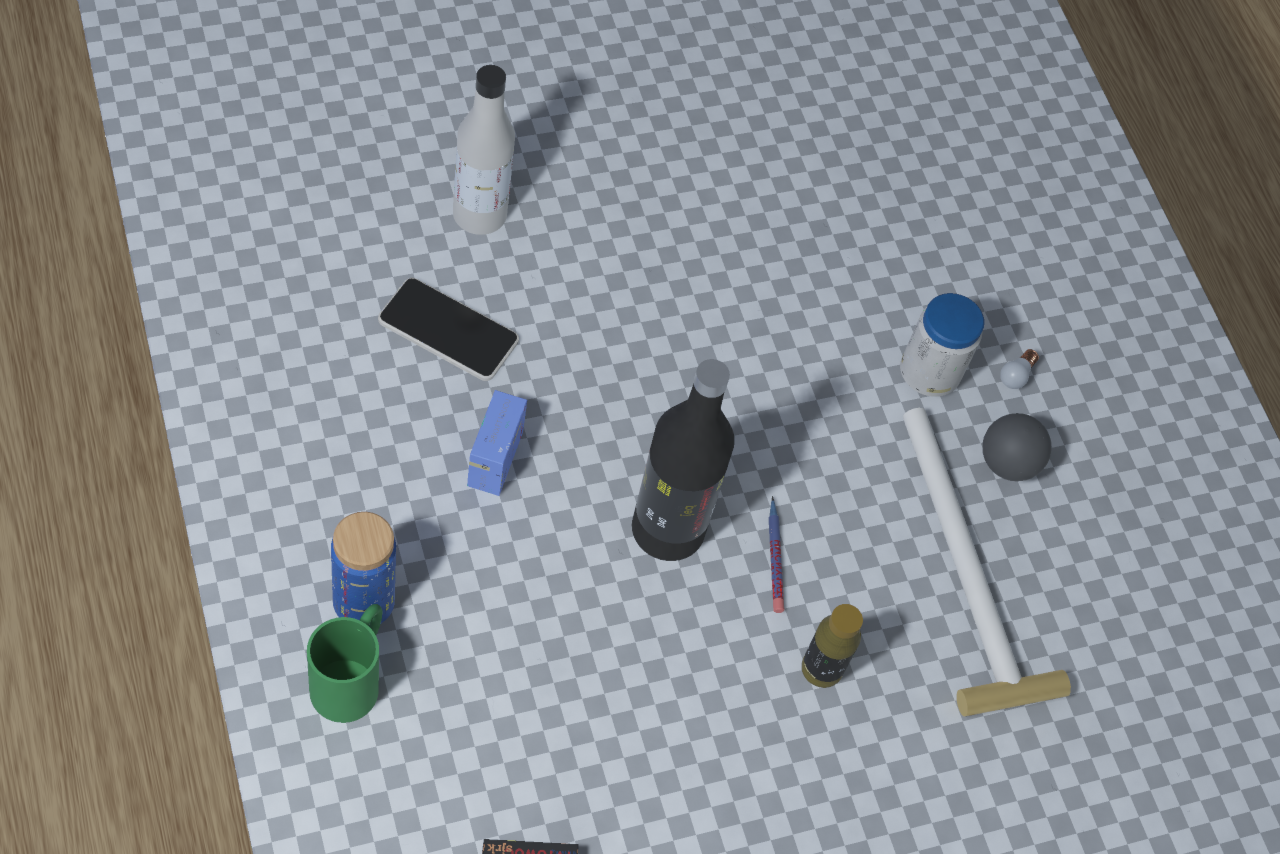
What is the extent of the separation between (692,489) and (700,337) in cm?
31.3

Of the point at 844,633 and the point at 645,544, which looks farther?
the point at 645,544

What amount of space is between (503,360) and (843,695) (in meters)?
0.499

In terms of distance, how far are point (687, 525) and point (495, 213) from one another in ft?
1.443

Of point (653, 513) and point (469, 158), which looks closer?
point (653, 513)

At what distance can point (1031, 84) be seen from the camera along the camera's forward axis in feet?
7.784

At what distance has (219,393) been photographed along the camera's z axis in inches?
79.90

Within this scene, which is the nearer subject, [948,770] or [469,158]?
[948,770]

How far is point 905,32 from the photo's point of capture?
239.0cm

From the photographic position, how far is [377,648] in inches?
71.09

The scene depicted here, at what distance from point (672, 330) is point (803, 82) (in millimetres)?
394

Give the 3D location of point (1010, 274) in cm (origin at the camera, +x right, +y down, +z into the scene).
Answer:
(41.7, -17.2, 222.6)

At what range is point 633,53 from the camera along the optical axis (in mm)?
2323

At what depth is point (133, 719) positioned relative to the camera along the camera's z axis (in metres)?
2.803

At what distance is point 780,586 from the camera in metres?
1.983

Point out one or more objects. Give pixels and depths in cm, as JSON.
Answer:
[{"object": "bottle", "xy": [484, 157], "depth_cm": 204.9}, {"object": "mug", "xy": [345, 660], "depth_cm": 189.5}]

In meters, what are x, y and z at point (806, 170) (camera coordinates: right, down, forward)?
(0.191, -0.294, 2.266)

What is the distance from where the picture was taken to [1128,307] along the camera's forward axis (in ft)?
7.293
